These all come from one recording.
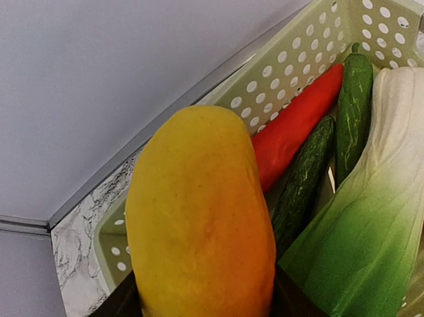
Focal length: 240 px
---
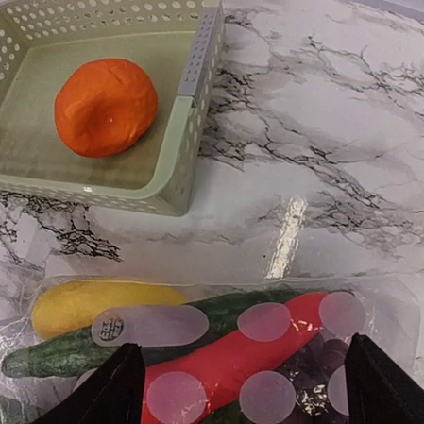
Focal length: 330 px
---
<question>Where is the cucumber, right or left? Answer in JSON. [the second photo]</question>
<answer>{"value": "left"}</answer>
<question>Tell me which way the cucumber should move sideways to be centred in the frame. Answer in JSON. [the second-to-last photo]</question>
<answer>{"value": "left"}</answer>
